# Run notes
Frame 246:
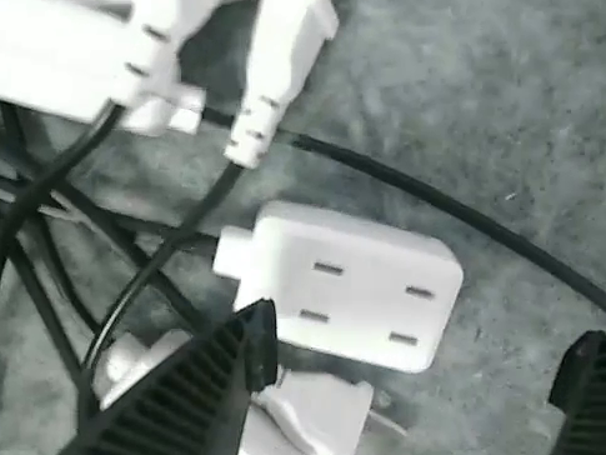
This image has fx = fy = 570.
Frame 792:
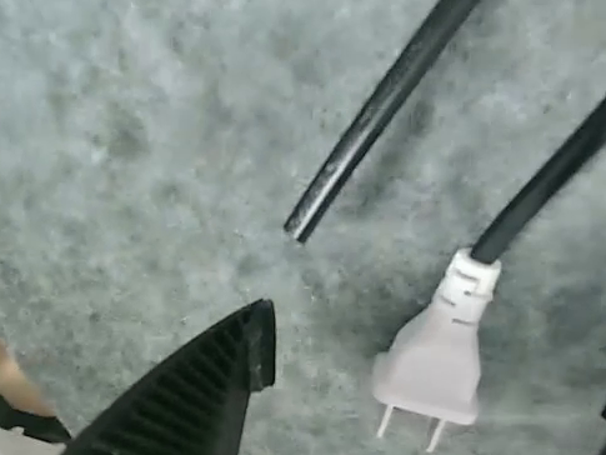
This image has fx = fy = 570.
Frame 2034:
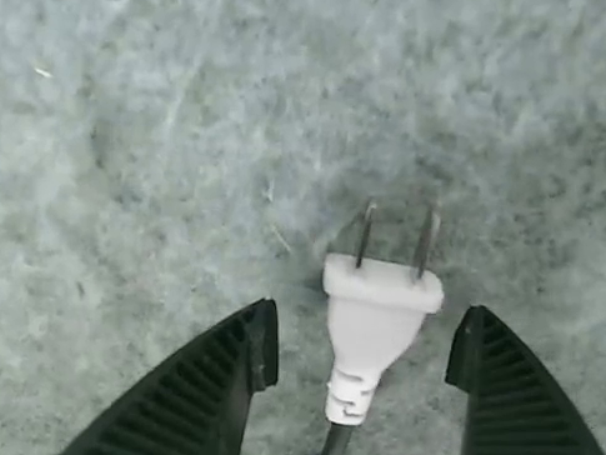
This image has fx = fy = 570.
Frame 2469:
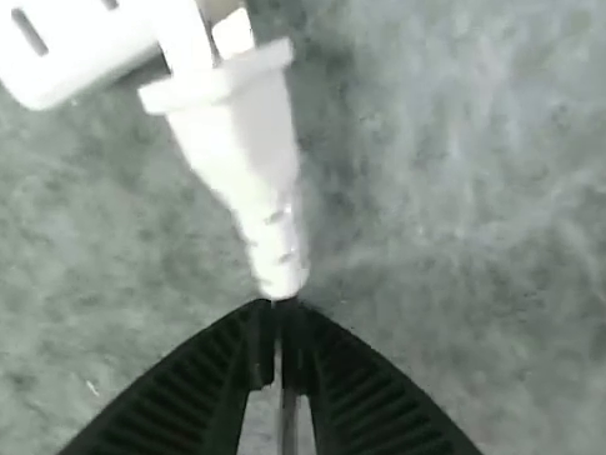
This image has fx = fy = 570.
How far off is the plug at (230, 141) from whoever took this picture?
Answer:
I'd say 8.0 cm.
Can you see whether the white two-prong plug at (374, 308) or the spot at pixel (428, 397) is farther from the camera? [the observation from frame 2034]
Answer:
That would be the spot at pixel (428, 397).
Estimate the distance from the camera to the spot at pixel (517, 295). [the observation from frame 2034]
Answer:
The camera is 13.8 cm from the spot at pixel (517, 295).
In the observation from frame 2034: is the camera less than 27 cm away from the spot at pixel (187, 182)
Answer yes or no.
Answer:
yes
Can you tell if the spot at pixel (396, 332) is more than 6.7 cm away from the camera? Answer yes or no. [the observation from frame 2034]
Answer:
yes
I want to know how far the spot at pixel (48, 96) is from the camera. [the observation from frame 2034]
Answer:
Depth: 11.3 cm.
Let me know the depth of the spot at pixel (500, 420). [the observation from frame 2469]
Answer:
Looks like 13.3 cm.
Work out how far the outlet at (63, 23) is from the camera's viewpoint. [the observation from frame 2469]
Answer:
Looks like 7.9 cm.
